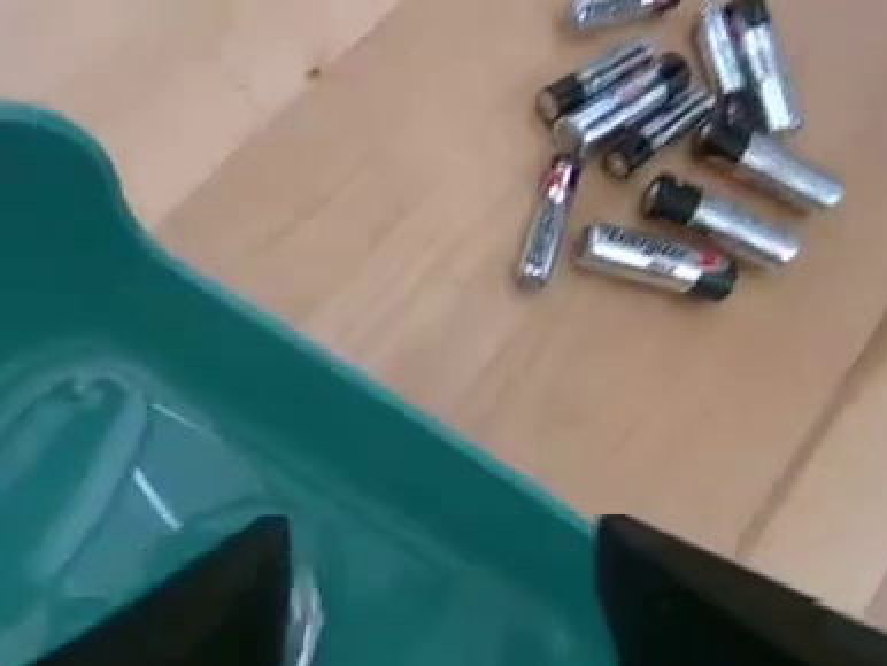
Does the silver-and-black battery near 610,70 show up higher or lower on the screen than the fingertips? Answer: In the picture, the silver-and-black battery near 610,70 appears higher than the fingertips.
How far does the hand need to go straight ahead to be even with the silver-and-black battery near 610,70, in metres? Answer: Looks like 0.160m.
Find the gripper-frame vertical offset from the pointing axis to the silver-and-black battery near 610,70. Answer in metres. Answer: It's 0.080m up in the gripper's frame.
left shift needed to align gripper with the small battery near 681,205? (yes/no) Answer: No
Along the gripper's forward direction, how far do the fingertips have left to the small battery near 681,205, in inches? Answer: Still 5.6in.
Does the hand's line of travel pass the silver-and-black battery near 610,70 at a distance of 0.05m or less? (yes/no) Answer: No
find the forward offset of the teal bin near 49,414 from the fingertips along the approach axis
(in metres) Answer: Something like 0.080m.
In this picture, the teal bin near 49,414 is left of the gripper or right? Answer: Left, judging by the image.
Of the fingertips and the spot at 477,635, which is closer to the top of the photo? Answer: The fingertips are nearer the top of the photo than the spot at 477,635.
